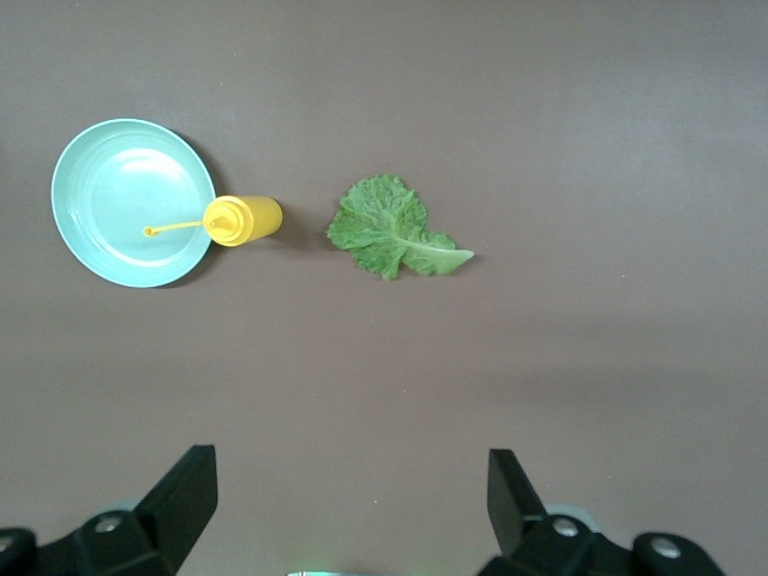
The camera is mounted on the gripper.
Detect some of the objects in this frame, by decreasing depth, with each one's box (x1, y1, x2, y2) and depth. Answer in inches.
turquoise plate: [52, 119, 215, 288], 22.3 in
green lettuce leaf: [326, 175, 474, 280], 22.1 in
yellow squeeze bottle: [203, 196, 282, 247], 16.9 in

